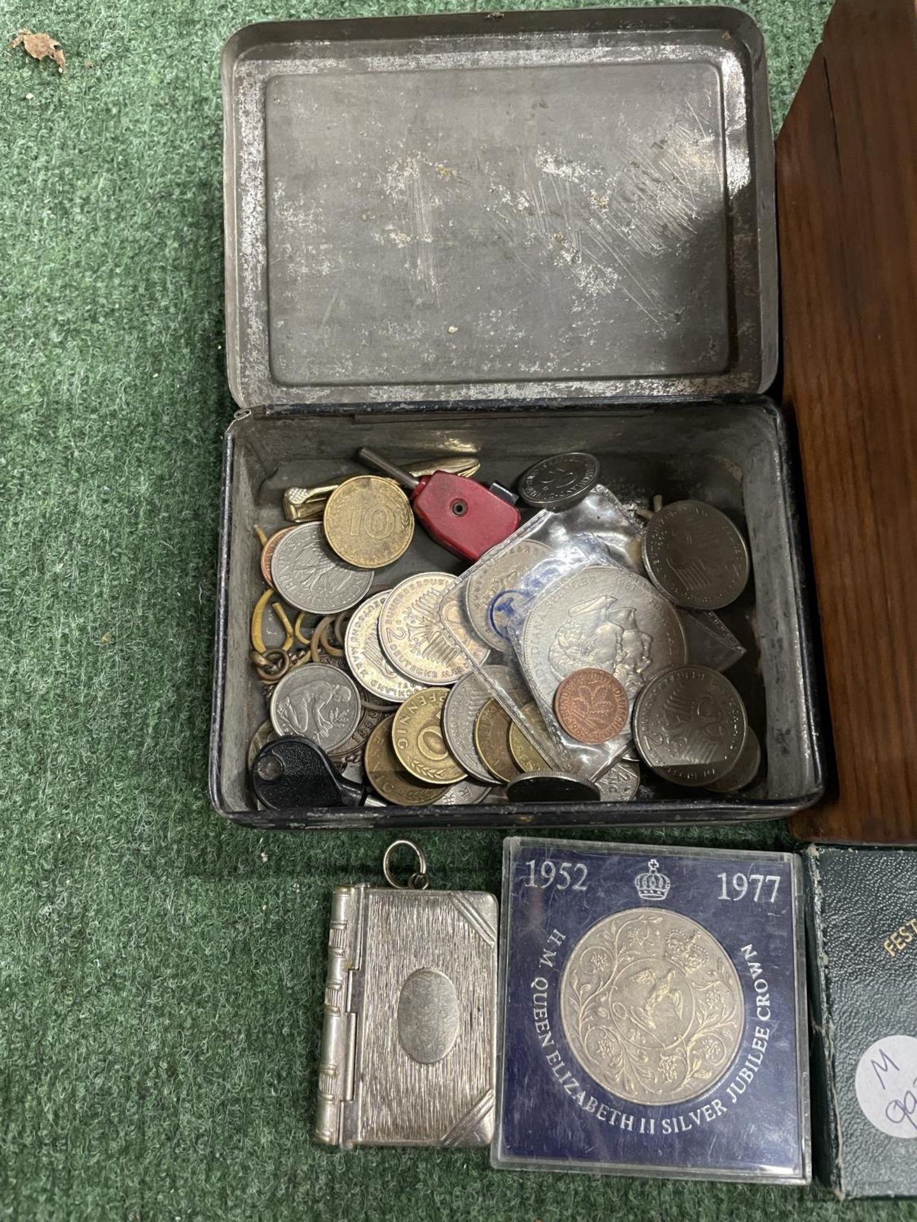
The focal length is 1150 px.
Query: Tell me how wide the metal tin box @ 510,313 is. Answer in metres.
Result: 0.114 metres
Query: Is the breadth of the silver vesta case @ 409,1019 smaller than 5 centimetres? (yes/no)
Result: Yes
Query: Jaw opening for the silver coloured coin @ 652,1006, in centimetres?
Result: 3.9 centimetres
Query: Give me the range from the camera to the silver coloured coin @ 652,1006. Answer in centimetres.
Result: 22.7 centimetres
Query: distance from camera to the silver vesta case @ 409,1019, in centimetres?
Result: 22.6 centimetres
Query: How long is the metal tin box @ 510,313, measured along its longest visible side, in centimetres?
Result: 17.0 centimetres
